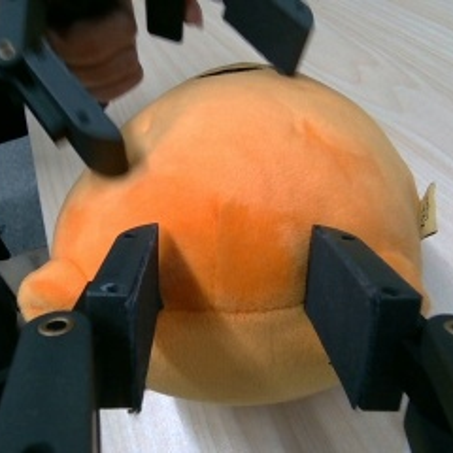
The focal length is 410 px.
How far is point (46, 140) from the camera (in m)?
0.348
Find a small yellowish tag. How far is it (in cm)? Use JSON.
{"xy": [429, 223], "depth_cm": 14.6}
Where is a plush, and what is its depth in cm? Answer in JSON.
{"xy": [263, 157], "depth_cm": 11.9}
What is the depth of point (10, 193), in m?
1.480
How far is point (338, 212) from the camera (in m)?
0.099
